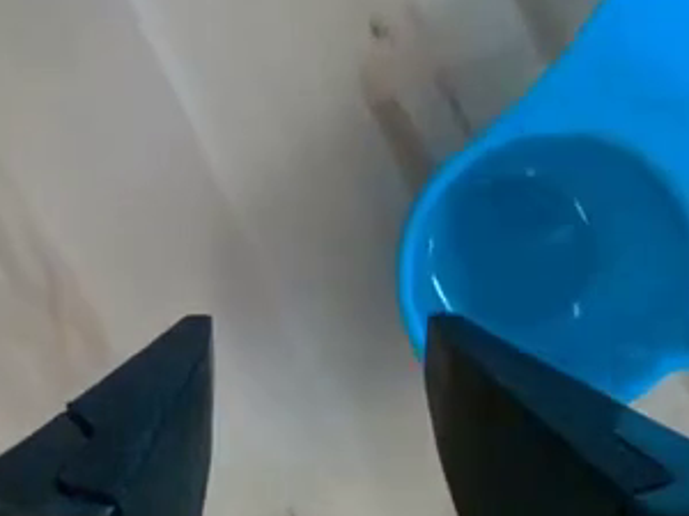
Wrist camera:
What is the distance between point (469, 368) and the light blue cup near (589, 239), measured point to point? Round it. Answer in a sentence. Measured in 3D, the distance from point (469, 368) to the light blue cup near (589, 239) is 0.09 m.
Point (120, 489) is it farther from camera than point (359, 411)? No
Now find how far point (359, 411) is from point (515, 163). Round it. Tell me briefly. The distance from point (515, 163) to point (359, 411) is 0.08 m.
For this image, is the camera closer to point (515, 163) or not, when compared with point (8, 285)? Yes
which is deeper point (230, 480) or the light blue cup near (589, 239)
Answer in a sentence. Of point (230, 480) and the light blue cup near (589, 239), the one farther from the camera is point (230, 480).
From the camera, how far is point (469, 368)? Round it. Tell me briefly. The photo places point (469, 368) at a depth of 0.09 m.
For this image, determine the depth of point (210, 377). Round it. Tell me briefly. Point (210, 377) lies at roughly 0.09 m from the camera.
